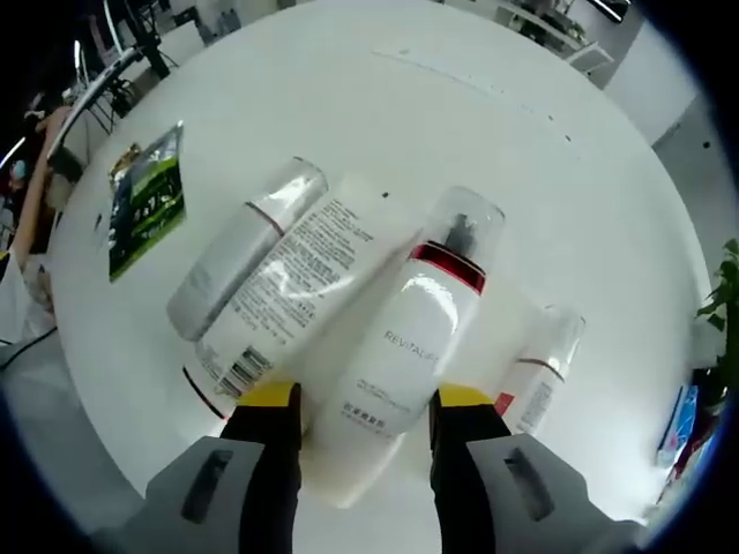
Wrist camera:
**Question:** How far is the white table located at (554,150) from me, looking through this camera?
**Answer:** 0.172 meters

**Question:** the grey-white bottle located at (237,254) vs the surface at (493,249), which is further away
**Answer:** the surface at (493,249)

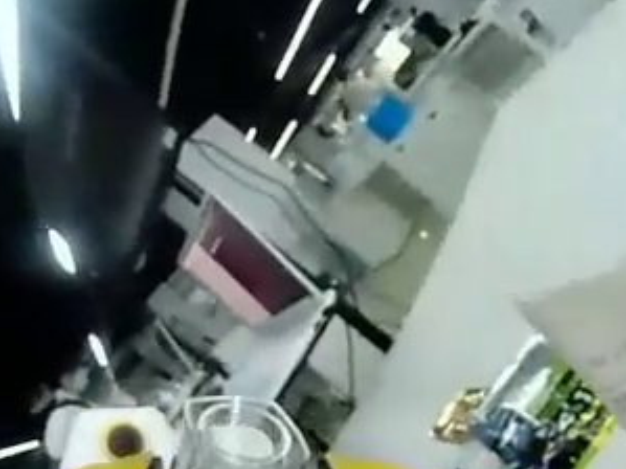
**Question:** How far is the packet located at (543,419) from me, looking through this camera?
**Answer:** 0.298 meters

**Question:** the surface at (371,222) vs the surface at (1,254), which is further away
**Answer:** the surface at (371,222)

